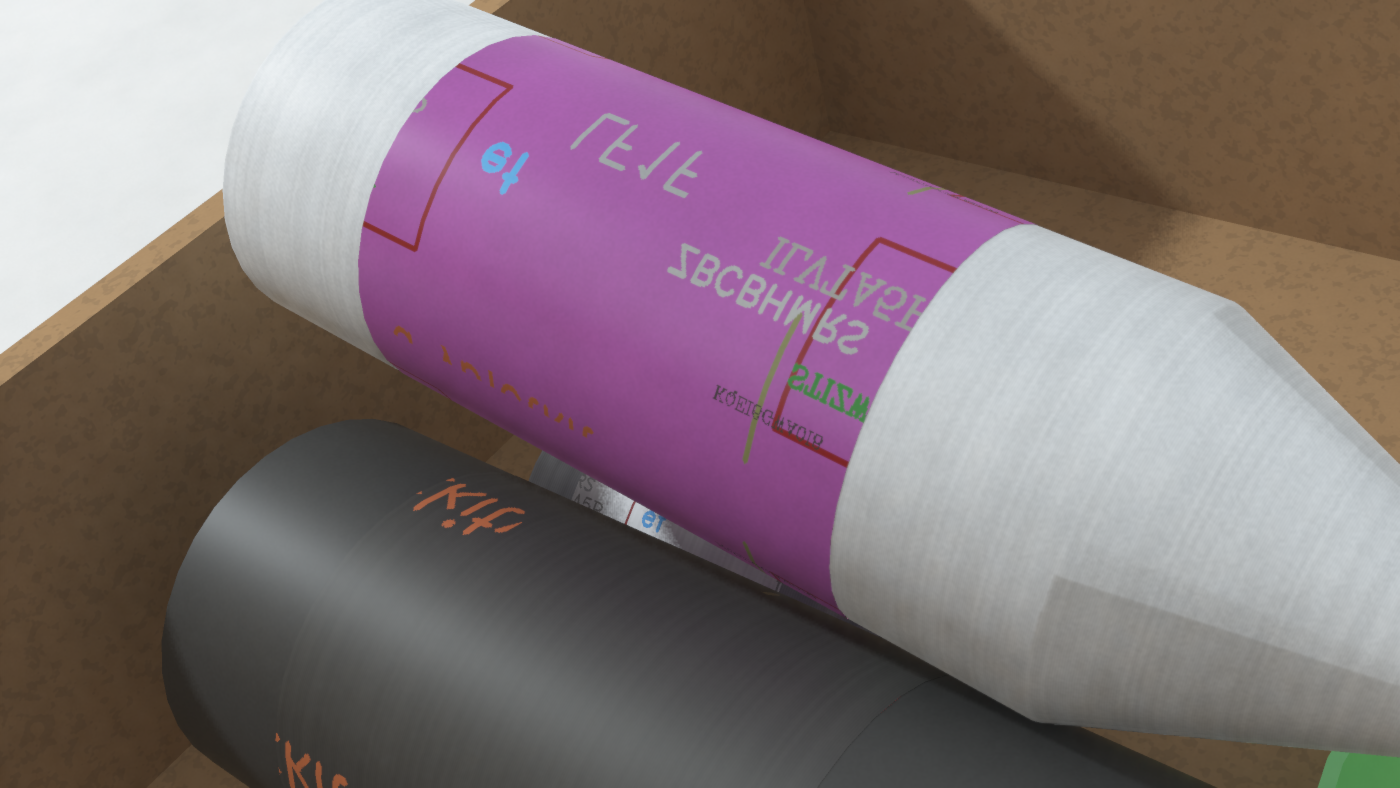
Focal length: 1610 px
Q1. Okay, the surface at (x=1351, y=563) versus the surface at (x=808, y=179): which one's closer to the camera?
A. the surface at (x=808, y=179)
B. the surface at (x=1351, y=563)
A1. B. the surface at (x=1351, y=563)

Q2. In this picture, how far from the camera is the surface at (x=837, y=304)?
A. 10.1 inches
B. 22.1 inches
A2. A. 10.1 inches

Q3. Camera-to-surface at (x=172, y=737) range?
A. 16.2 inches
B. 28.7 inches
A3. A. 16.2 inches

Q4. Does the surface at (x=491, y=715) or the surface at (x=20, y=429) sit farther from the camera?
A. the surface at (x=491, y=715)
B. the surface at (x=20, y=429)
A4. B. the surface at (x=20, y=429)

